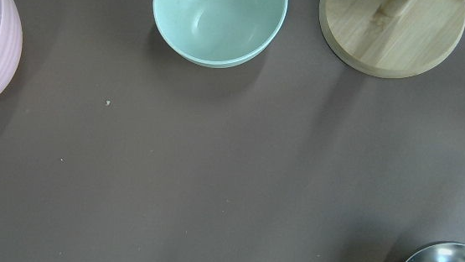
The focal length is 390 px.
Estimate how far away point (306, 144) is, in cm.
41.0
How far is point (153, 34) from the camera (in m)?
0.449
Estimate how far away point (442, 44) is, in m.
0.401
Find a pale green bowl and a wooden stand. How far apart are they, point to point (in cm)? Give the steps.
Pale green bowl: at (220, 1), depth ≈ 43.6 cm
Wooden stand: at (394, 7), depth ≈ 39.2 cm
Difference across the image ≈ 17.5 cm
Depth difference = 43.6 − 39.2 = 4.4 cm
Straight-line distance = √(difference across the image² + depth difference²) = √(17.5² + 4.4²) = 18.0 cm
